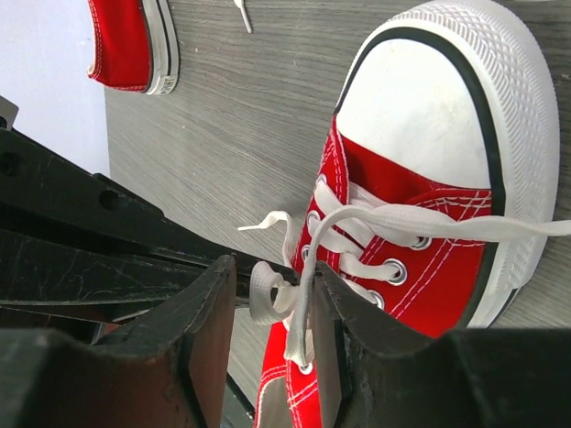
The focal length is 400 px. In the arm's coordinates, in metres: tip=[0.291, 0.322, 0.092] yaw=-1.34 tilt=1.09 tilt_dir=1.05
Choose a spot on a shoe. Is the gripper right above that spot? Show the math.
Shoe: at (135, 66)
Where the gripper would land: (323, 253)
Offset right in the picture ≈ -0.239 m
Offset up in the picture ≈ 0.101 m
Picture right, in the arm's axes = (cos(yaw), sin(yaw)) = (cos(-1.34), sin(-1.34)) = (0.229, -0.973)
Picture up, in the arm's axes = (-sin(yaw), cos(yaw)) = (0.973, 0.229)
Move = offset right * picture right + offset up * picture up = -0.239 * (0.229, -0.973) + 0.101 * (0.973, 0.229) = (0.044, 0.256) m
Target = tip + move = (0.291, 0.322) + (0.044, 0.256) = (0.335, 0.578) m
Length of the move = sqrt(0.044^2 + 0.256^2) = 0.260 m
Lined up (within 0.02 m)? 0.260 >= 0.02, so no
